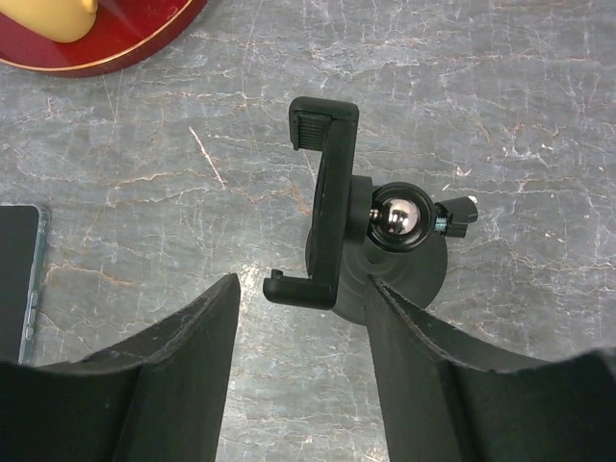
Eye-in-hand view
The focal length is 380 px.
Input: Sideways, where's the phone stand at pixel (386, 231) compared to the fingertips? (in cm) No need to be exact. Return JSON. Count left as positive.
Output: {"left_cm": -3}
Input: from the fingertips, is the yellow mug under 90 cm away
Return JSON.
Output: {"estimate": true}
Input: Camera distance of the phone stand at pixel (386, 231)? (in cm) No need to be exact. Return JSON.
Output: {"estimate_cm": 14}
